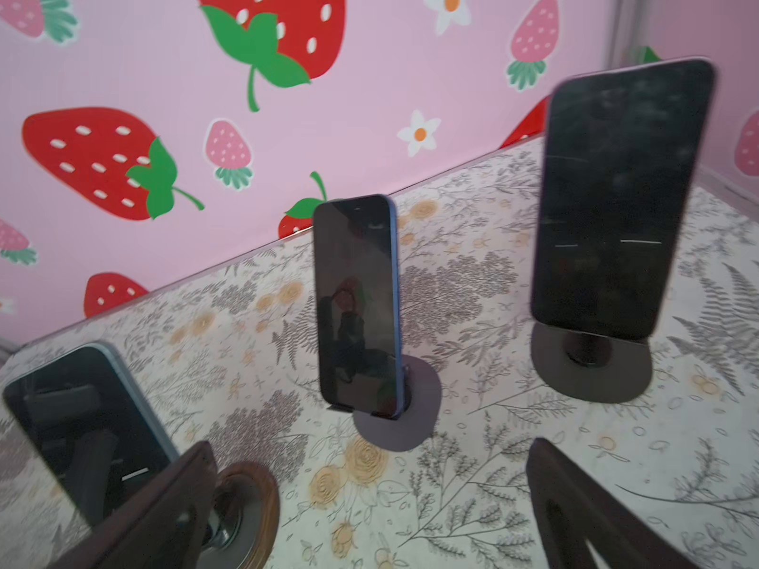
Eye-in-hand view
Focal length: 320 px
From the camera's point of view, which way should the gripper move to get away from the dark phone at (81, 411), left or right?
right
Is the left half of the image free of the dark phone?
no
